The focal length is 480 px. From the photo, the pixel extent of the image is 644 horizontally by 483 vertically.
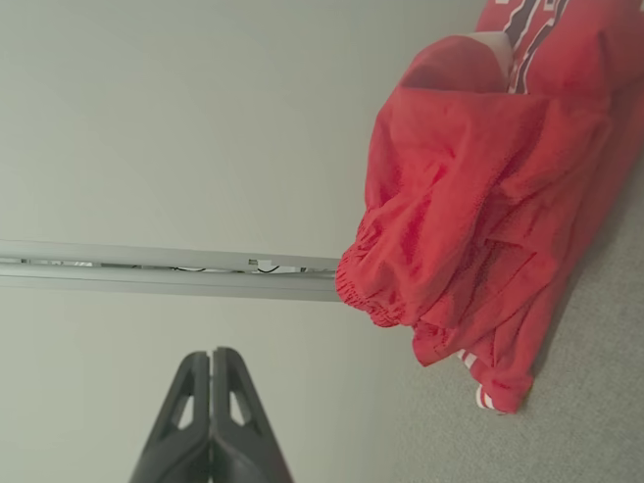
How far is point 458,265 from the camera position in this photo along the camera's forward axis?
261 millimetres

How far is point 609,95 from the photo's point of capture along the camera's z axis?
0.735 feet

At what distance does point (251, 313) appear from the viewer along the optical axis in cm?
75.0

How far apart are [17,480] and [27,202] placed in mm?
528

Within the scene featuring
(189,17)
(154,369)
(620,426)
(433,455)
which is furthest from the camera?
(154,369)

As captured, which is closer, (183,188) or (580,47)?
(580,47)

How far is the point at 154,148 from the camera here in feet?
2.109

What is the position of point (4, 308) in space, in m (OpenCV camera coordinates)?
(-0.478, 0.099, 0.644)

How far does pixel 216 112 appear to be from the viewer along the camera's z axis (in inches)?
25.51

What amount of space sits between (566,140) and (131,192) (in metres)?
0.568

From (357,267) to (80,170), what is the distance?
0.502m

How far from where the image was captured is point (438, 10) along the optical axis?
663 mm

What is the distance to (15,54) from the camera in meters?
0.562

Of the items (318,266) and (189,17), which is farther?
(318,266)

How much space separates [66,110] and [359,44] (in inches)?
15.44

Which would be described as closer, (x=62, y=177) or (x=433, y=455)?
(x=433, y=455)

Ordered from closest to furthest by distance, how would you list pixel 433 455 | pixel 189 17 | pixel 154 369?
pixel 433 455, pixel 189 17, pixel 154 369

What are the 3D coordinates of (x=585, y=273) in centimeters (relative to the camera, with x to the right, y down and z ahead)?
(11.2, 1.5, 23.9)

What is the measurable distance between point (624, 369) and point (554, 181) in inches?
3.11

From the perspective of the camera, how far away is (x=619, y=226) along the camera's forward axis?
0.732 feet

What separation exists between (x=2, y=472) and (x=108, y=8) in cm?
79.0

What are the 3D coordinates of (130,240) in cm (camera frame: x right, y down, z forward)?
(-27.8, -0.4, 67.2)

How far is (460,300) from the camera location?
264mm
